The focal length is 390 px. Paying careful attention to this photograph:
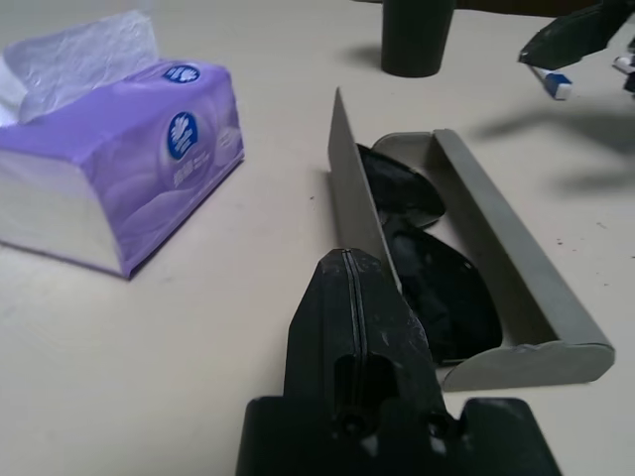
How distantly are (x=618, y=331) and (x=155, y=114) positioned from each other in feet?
0.750

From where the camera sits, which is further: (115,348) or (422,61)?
(422,61)

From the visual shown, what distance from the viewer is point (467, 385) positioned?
0.136 metres

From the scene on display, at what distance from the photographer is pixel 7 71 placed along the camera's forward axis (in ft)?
0.581

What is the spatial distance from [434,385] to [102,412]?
0.408ft

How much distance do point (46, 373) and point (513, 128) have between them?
0.341 metres

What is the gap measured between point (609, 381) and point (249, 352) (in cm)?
13.7

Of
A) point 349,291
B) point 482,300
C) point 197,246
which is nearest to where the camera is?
point 349,291

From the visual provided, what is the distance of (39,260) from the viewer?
0.204 metres

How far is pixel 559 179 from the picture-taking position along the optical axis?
0.252 m

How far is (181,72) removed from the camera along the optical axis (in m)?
0.229

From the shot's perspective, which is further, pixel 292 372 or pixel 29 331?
pixel 29 331

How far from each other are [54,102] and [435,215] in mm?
196

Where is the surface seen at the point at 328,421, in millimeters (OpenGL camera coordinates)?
(2, -28, -59)

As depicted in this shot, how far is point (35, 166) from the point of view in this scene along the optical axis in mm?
159

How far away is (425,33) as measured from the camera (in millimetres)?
385

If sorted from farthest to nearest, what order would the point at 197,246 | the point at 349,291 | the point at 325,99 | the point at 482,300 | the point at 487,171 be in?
the point at 325,99
the point at 487,171
the point at 197,246
the point at 482,300
the point at 349,291

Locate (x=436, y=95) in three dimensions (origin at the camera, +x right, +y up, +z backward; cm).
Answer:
(11.3, 13.7, -37.2)

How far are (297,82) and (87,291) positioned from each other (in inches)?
11.88

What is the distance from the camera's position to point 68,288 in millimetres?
187

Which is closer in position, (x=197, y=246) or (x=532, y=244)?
(x=532, y=244)

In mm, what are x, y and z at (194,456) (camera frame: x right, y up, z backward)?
(-40, -71, -127)

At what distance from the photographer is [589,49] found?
23.1 cm
